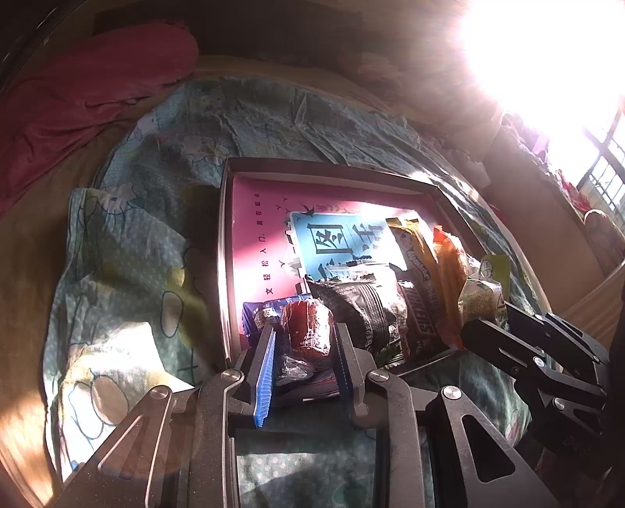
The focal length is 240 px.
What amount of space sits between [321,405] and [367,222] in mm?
193

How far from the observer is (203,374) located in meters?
0.127

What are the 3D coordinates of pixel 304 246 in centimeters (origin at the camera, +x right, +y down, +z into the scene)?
(-0.3, -1.9, 21.6)

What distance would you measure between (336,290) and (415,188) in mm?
263

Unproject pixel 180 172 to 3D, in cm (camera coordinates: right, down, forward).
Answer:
(-14.4, -10.8, 23.1)

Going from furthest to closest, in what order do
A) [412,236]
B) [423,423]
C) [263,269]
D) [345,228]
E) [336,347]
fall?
[345,228] → [412,236] → [263,269] → [336,347] → [423,423]

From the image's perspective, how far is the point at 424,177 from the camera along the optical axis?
426 millimetres

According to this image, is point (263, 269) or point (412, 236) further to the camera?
point (412, 236)

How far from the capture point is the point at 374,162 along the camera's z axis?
0.385 meters

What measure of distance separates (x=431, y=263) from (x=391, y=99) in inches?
62.27

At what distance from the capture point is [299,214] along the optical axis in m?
0.239

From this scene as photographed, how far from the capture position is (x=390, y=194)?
0.309 meters

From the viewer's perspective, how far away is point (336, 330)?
0.114 metres

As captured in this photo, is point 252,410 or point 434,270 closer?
point 252,410

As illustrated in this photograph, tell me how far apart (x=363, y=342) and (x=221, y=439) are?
0.315 feet

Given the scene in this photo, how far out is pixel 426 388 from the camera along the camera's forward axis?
165 mm

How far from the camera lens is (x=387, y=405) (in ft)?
0.209

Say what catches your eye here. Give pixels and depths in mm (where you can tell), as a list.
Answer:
- pink printed floor (253, 242): 202 mm
- clear-wrapped red-brown snack (306, 330)
- black pack (359, 309): 129 mm
- blue pack (265, 309): 143 mm
